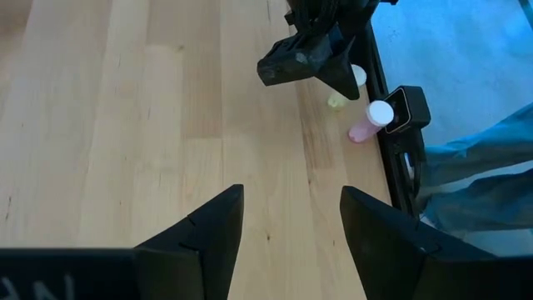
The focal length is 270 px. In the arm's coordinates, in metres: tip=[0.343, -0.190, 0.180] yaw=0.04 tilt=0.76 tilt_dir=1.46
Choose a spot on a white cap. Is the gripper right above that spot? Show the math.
White cap: at (380, 112)
Where the gripper would land: (255, 240)
Gap right in the image ~ 0.120 m
Gap up in the image ~ 0.118 m
Image right, in the arm's axes = (cos(yaw), sin(yaw)) = (cos(0.04), sin(0.04)) = (0.999, 0.040)
Image up, in the arm's axes = (-sin(yaw), cos(yaw)) = (-0.040, 0.999)
Move = gap right * image right + gap up * image up = 0.120 * (0.999, 0.040) + 0.118 * (-0.040, 0.999) = (0.115, 0.123) m
Goal = tip + move = (0.343, -0.190) + (0.115, 0.123) = (0.458, -0.067) m
Distance to move = sqrt(0.115**2 + 0.123**2) = 0.168 m
Lined up (within 0.02 m)? 0.168 >= 0.02, so no
